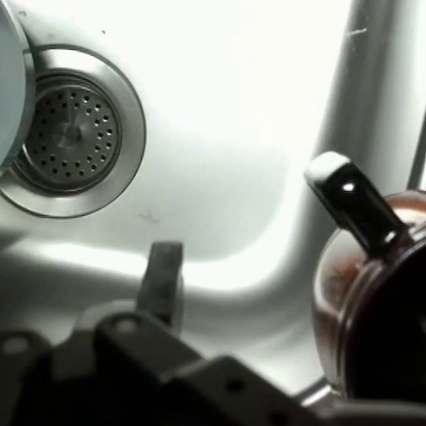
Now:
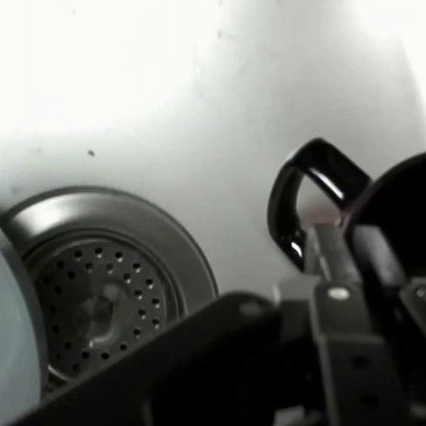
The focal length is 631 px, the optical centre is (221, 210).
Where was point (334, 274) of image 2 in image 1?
on the gripper
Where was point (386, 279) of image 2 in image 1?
on the gripper
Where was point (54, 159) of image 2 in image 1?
[82, 27]
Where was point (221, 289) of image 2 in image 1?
[147, 150]
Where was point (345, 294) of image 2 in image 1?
on the gripper
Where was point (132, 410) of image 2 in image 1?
on the gripper
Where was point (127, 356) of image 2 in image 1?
on the gripper
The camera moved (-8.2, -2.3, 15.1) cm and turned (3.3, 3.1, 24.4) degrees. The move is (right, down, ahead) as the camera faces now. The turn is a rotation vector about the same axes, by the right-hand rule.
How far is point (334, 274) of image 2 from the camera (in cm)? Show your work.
Same point in image 1: it moves with the camera, so can't triangulate
Depth: about 13.8 cm
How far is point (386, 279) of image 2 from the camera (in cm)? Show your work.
Same point in image 1: it moves with the camera, so can't triangulate
Depth: about 14.5 cm
